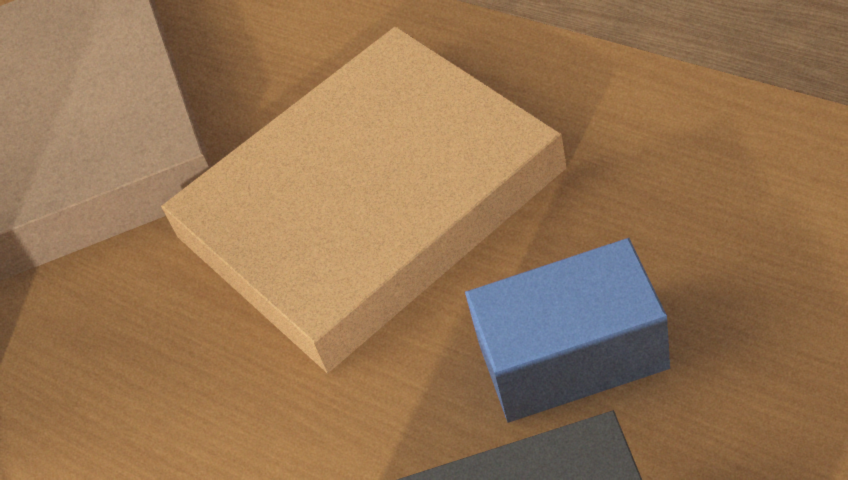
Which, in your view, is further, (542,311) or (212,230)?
(212,230)

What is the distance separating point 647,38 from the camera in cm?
190.5

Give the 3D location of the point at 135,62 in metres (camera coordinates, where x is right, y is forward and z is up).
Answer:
(-0.170, 0.774, 0.104)

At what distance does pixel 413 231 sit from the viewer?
666 mm

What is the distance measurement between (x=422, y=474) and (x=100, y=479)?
19.6 cm

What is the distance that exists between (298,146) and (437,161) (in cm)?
8.0

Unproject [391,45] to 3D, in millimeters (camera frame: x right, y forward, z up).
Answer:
(-19, 752, 111)

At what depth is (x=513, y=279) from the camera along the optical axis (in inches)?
24.18

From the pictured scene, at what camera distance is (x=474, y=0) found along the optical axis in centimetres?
202.0

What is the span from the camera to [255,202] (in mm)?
698

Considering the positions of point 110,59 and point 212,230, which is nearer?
point 212,230

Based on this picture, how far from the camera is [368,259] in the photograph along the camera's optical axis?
66.1cm

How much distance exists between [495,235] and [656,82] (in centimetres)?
13.4

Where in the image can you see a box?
(364, 193)

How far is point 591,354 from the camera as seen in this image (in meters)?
0.596

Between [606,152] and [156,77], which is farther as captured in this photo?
[156,77]

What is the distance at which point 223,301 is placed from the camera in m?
0.699

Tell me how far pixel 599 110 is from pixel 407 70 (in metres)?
0.109
